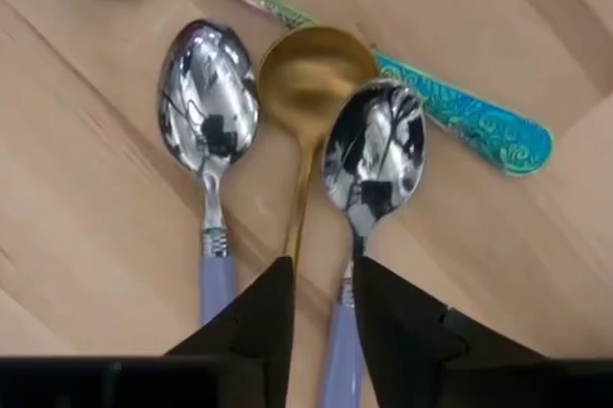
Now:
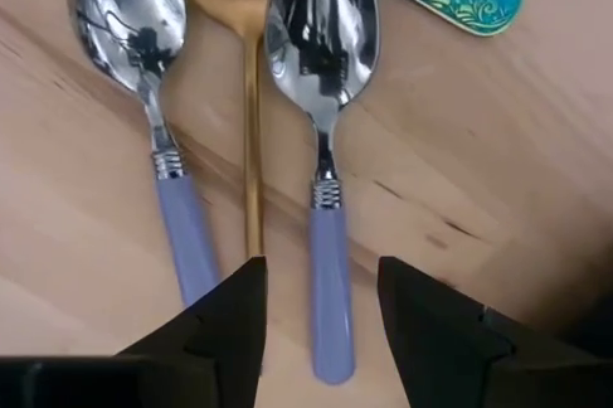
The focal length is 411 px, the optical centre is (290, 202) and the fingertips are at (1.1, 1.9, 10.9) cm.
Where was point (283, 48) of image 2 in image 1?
[337, 173]
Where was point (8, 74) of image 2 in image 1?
[88, 139]
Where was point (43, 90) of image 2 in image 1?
[116, 160]
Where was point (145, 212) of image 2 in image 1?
[184, 281]
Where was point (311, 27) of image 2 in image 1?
[366, 161]
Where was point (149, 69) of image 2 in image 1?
[212, 156]
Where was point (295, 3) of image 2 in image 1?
[354, 142]
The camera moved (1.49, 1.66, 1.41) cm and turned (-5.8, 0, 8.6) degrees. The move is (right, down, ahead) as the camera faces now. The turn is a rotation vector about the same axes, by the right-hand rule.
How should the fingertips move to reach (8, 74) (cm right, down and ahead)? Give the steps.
Same point in image 1: (88, 139)
Lens distortion: small
With the camera's turn undone = (88, 139) rotated by (5.8, 0, -8.6) degrees = (74, 128)
Shift in x = 74 - 8 = 66 px
Pixels from centre = 74 - 290 = -216 px
Depth = (focal length · move right - pixels from centre · move ahead) / shift = (411 · 1.49 - (-216) · 1.41) / 66 = (612.39 - (-304.56)) / 66 = 916.95 / 66 = 13.9 cm
Right of the camera ≈ -9.7 cm
Down from the camera ≈ -4.4 cm
Offset = (right, down, depth) - fingertips = (-9.7, -4.4, 13.9) - (1.1, 1.9, 10.9) = (-10.8, -6.3, 3.0) cm
Between the fingers? no
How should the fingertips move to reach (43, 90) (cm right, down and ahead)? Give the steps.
Same point in image 1: (116, 160)
Lens distortion: small
With the camera's turn undone = (116, 160) rotated by (5.8, 0, -8.6) degrees = (106, 145)
Shift in x = 106 - 43 = 63 px
Pixels from centre = 106 - 290 = -184 px
Depth = (focal length · move right - pixels from centre · move ahead) / shift = (411 · 1.49 - (-184) · 1.41) / 63 = (612.39 - (-259.44)) / 63 = 871.83 / 63 = 13.8 cm
Right of the camera = (x - centre x) · depth / focal length = (43 - 290) · 13.8 / 411 = -8.3 cm
Down from the camera = (y - centre y) · depth / focal length = (90 - 202) · 13.8 / 411 = -3.8 cm
Offset = (right, down, depth) - fingertips = (-8.3, -3.8, 13.8) - (1.1, 1.9, 10.9) = (-9.4, -5.7, 2.9) cm
Between the fingers? no
